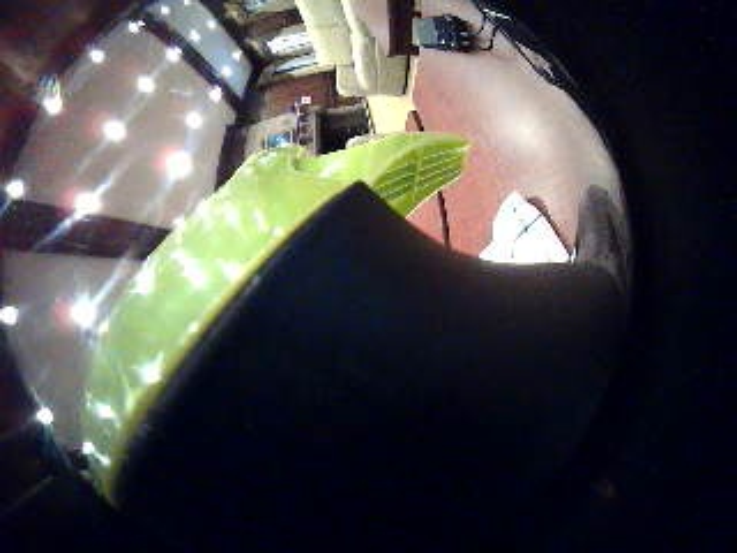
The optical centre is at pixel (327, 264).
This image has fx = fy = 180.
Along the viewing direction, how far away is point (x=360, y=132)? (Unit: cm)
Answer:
349 centimetres.
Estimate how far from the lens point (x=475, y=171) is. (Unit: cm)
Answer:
21 centimetres.
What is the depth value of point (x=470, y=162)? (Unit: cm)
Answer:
22 centimetres.
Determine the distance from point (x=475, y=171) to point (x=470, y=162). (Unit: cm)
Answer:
2 centimetres.
